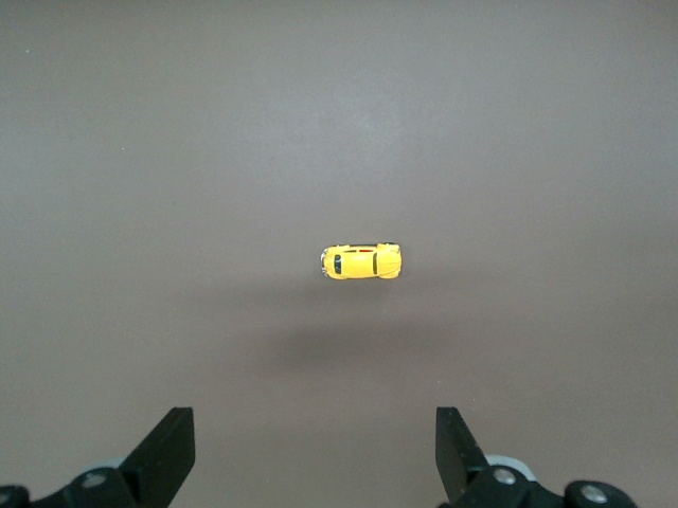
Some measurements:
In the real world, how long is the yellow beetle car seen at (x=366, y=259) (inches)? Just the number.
4.3

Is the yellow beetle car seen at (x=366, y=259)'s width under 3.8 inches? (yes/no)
Yes.

